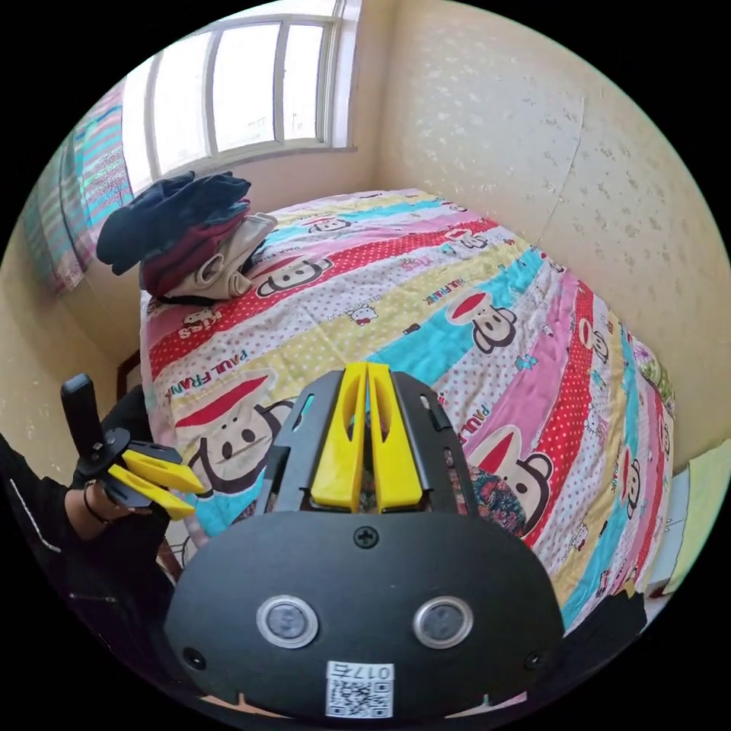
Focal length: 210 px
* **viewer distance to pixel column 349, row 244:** 0.628 meters
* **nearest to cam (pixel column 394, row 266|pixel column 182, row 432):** pixel column 182, row 432
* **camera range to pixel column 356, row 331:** 0.434 meters
